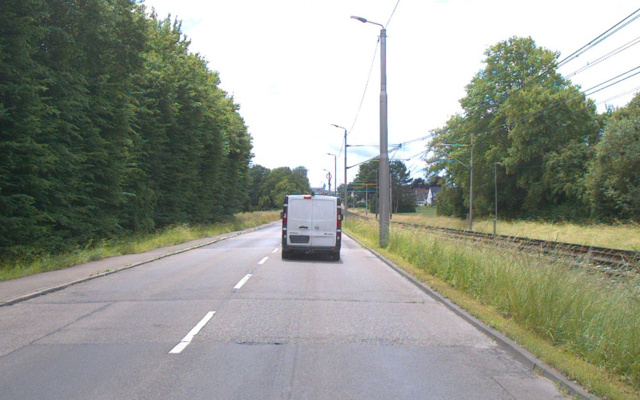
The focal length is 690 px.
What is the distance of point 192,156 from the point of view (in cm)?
4783

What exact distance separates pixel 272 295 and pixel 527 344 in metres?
5.59

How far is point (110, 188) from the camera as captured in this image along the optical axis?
31.0m

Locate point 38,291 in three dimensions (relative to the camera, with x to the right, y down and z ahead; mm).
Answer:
(-5425, 1687, 13379)

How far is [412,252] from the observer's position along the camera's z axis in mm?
20366

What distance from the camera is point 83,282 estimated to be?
1562 centimetres

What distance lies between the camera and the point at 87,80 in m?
27.9

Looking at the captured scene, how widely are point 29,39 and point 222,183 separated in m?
39.7

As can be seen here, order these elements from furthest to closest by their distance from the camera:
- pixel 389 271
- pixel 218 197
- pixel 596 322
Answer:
pixel 218 197
pixel 389 271
pixel 596 322

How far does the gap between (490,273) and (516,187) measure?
60747mm

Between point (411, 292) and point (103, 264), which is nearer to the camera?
point (411, 292)

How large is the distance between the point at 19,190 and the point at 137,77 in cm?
1434

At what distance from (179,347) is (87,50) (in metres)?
22.5

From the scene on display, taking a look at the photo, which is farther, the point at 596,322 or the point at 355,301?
the point at 355,301

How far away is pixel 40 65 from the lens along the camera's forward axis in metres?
23.8

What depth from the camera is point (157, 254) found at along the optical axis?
25.5 m

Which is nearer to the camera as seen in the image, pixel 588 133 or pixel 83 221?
pixel 83 221

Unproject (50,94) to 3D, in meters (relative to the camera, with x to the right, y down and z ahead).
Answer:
(-9.50, -3.54, 24.64)

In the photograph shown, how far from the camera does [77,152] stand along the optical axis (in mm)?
27043

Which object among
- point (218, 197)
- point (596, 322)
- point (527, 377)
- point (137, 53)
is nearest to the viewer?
point (527, 377)

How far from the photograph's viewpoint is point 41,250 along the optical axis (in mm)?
22248

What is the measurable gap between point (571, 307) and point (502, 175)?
201 feet

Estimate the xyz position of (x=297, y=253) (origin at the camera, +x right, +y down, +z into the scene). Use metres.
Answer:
(-0.67, 1.54, 20.90)
